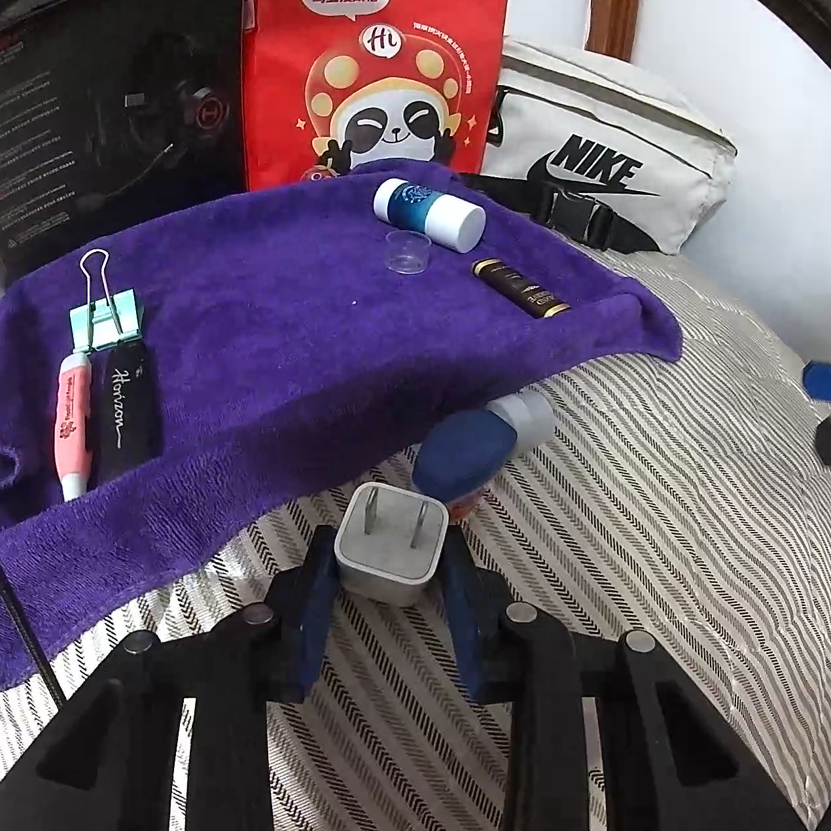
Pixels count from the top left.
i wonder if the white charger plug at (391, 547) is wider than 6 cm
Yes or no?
no
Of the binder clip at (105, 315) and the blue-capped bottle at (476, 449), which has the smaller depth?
blue-capped bottle
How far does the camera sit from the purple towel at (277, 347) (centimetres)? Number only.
17.8
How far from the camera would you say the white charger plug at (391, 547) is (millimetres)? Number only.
102
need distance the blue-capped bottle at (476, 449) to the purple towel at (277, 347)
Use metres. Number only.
0.108
